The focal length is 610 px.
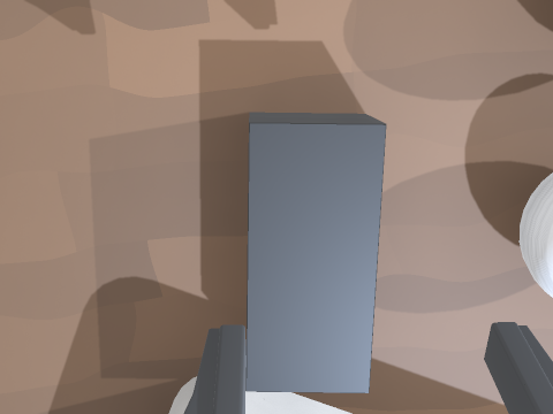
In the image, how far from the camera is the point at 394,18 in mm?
261

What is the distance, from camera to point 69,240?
279 mm

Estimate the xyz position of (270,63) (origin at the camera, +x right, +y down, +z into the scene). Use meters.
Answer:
(-0.003, -0.062, 0.263)

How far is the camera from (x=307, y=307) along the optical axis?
0.243m

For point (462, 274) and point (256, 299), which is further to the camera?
point (462, 274)

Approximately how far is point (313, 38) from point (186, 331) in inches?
5.80

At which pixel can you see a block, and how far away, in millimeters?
(312, 250), 237 millimeters

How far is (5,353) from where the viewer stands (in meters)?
0.291

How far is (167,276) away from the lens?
0.933ft

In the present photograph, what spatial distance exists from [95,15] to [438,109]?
0.153 meters

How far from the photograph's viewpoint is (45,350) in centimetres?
29.1

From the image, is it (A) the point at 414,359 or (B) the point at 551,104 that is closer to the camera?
(B) the point at 551,104

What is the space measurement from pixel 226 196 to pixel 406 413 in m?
0.141

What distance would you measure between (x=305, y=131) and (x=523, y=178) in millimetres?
114

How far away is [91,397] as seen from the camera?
29.8cm

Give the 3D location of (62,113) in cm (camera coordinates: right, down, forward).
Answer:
(-9.4, -4.1, 26.5)

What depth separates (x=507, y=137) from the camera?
27.5 cm

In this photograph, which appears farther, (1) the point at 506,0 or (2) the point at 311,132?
(1) the point at 506,0
